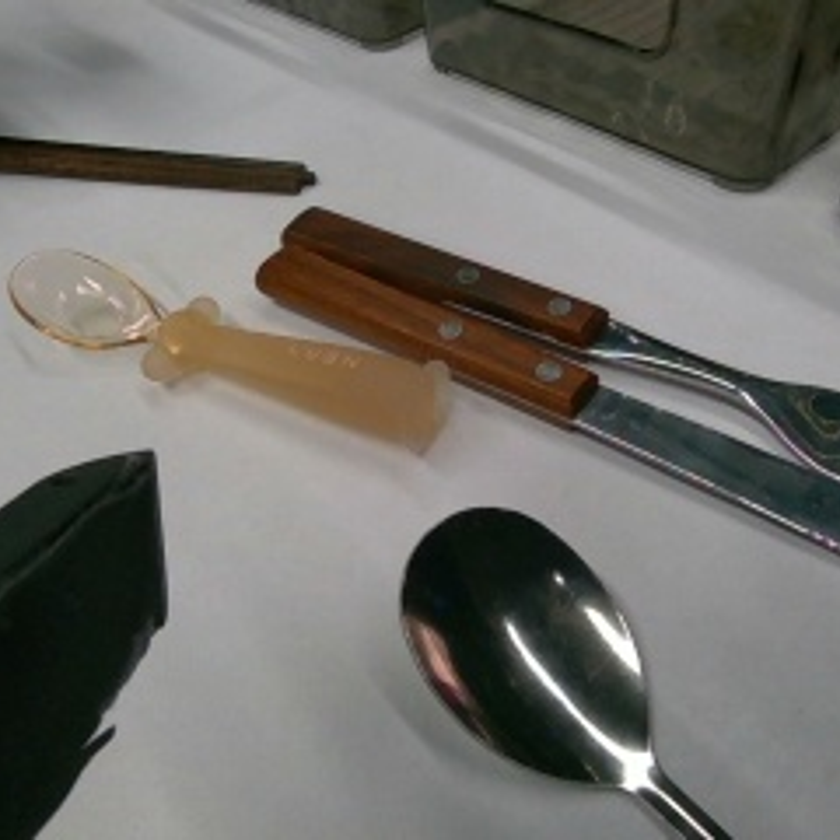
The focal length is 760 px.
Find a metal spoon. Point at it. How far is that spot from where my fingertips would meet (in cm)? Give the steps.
Where the fingertips would meet: pixel (507, 464), depth ≈ 11.2 cm
Metal spoon: pixel (530, 645), depth ≈ 12.5 cm
Ahead = object depth − fingertip depth = 12.5 − 11.2 = 1.3 cm
Right of the fingertips ≈ 0.5 cm
Down from the fingertips ≈ 3.1 cm
Straight-line distance = √(ahead² + right² + down²) = √(1.3² + 0.5² + 3.1²) = 3.4 cm
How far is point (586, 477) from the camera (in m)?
0.161
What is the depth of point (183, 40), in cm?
34.5
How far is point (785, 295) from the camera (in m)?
0.189
